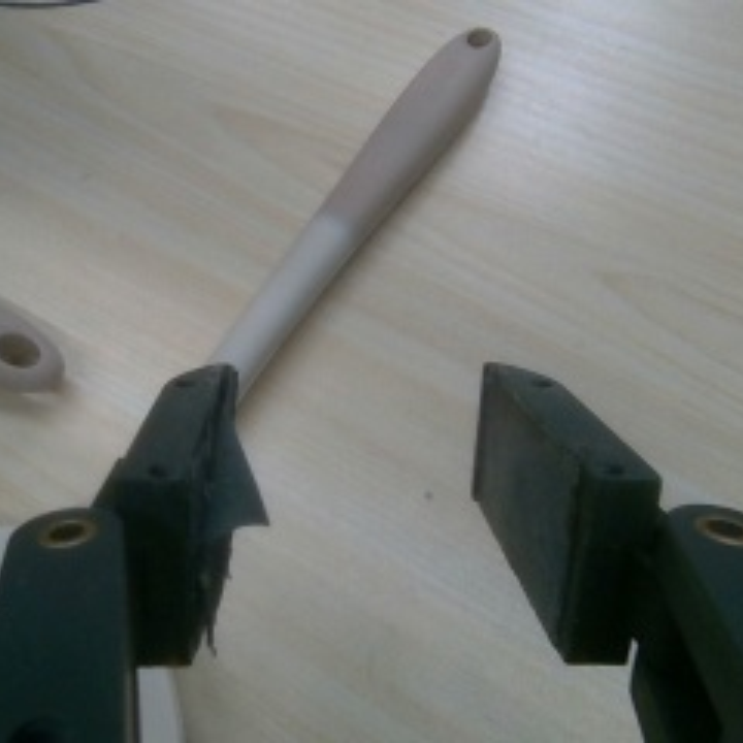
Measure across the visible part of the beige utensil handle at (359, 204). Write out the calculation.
Actual size ≈ 1.7 cm
Edges: (337, 186), (380, 221)
Size in pixels = sqrt((380 - 337)^2 + (221 - 186)^2) = 55 px
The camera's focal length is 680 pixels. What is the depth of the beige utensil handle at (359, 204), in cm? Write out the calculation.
Depth = focal length * actual size / size in pixels = 680 * 1.7 / 55 = 21.0 cm
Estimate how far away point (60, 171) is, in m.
0.23
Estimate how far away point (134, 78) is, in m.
0.25
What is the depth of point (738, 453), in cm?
17.9
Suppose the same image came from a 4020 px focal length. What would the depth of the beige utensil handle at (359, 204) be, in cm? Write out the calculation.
Depth = focal length * actual size / size in pixels = 4020 * 1.7 / 55 = 124.3 cm
